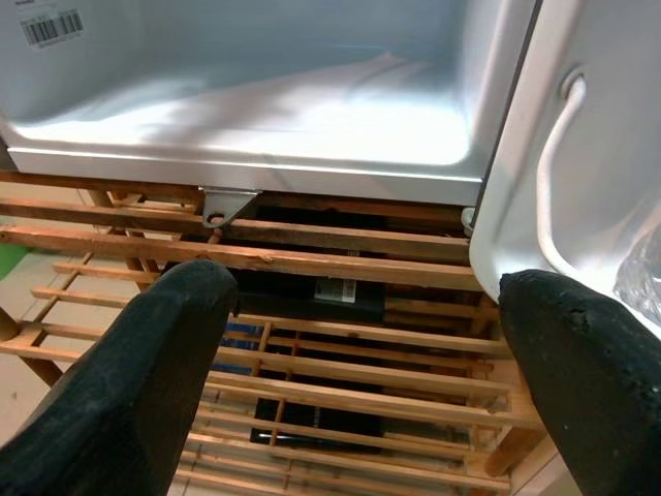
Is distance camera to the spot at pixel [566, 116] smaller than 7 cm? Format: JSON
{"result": false}
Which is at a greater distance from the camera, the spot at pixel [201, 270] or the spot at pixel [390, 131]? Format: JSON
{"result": "spot at pixel [390, 131]"}
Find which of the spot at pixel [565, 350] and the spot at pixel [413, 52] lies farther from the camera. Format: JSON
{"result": "spot at pixel [413, 52]"}
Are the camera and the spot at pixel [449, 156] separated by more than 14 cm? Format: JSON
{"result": true}
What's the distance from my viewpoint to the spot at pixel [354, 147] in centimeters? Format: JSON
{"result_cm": 29.3}
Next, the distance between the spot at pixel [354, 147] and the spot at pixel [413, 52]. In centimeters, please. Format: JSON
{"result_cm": 17.4}
